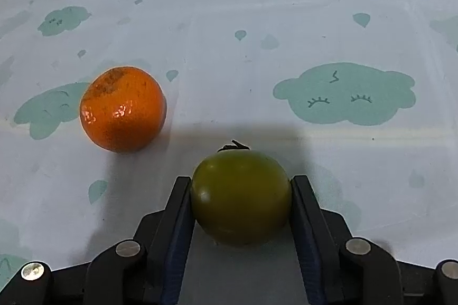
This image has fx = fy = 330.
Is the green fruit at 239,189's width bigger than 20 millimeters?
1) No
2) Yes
2
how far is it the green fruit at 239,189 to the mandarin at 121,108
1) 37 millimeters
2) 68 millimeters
2
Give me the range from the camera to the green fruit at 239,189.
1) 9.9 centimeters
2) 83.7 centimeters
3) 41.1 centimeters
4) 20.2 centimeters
1
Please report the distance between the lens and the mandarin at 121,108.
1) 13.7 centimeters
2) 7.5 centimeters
1
